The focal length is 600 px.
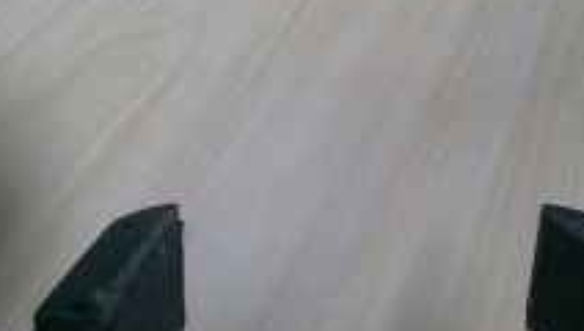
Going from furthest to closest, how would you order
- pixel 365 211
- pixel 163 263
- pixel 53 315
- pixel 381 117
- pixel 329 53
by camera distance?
pixel 329 53 → pixel 381 117 → pixel 365 211 → pixel 163 263 → pixel 53 315

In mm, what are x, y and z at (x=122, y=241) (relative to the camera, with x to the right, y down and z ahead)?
(-25, 11, 89)

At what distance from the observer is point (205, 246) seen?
172 mm

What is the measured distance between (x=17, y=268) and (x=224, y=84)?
3.64 inches

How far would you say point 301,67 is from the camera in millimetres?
221

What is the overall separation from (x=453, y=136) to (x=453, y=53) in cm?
4.2

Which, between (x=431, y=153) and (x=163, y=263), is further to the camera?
(x=431, y=153)

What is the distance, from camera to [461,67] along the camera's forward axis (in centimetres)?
21.9

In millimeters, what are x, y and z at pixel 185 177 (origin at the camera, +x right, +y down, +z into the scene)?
(-33, 4, 189)

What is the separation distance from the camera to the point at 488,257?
0.166 metres

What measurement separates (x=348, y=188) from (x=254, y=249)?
0.035m

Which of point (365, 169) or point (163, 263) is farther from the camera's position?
point (365, 169)

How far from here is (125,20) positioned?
0.243m

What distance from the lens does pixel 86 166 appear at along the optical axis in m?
0.193

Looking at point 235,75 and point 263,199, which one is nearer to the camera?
point 263,199

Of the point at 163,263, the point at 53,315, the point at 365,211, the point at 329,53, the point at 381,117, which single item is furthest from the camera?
the point at 329,53

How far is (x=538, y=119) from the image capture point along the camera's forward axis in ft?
0.660

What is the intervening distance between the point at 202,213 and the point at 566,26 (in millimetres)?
159

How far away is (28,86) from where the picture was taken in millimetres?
218

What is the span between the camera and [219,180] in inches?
7.39

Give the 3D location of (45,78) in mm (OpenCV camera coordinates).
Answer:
(-90, -31, 221)

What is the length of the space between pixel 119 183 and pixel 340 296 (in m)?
0.078

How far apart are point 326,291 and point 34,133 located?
114mm
